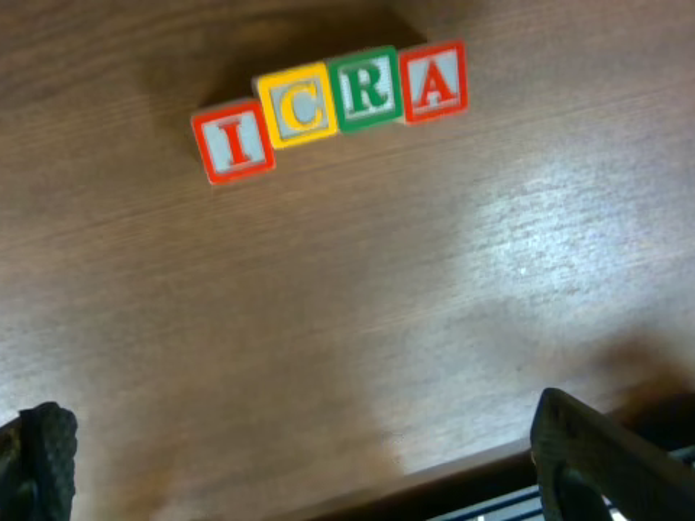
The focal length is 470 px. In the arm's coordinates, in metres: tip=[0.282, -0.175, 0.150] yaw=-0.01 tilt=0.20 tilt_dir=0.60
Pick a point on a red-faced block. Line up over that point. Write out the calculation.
Red-faced block: pixel (238, 157)
Where the gripper would land: (237, 222)
Offset right in the picture ≈ -0.001 m
Offset up in the picture ≈ 0.038 m
Picture right, in the arm's axes = (cos(yaw), sin(yaw)) = (cos(-0.01), sin(-0.01)) = (1.000, -0.010)
Picture up, in the arm's axes = (-sin(yaw), cos(yaw)) = (0.010, 1.000)
Move = offset right × picture right + offset up × picture up = -0.001 × (1.000, -0.010) + 0.038 × (0.010, 1.000) = (-0.001, 0.038) m
New position = tip + move = (0.282, -0.175) + (-0.001, 0.038) = (0.281, -0.137) m
Length of the move = √((-0.001)² + 0.038²) = 0.038 m
Already lined up (within 0.02 m)? 0.038 ≥ 0.02, so no
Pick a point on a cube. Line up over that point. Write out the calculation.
Cube: pixel (364, 71)
Where the gripper would land: (237, 222)
Offset right in the picture ≈ 0.052 m
Offset up in the picture ≈ 0.073 m
Picture right, in the arm's axes = (cos(yaw), sin(yaw)) = (cos(-0.01), sin(-0.01)) = (1.000, -0.010)
Picture up, in the arm's axes = (-sin(yaw), cos(yaw)) = (0.010, 1.000)
Move = offset right × picture right + offset up × picture up = 0.052 × (1.000, -0.010) + 0.073 × (0.010, 1.000) = (0.053, 0.072) m
New position = tip + move = (0.282, -0.175) + (0.053, 0.072) = (0.335, -0.103) m
Length of the move = √(0.053² + 0.072²) = 0.089 m
Already lined up (within 0.02 m)? 0.089 ≥ 0.02, so no
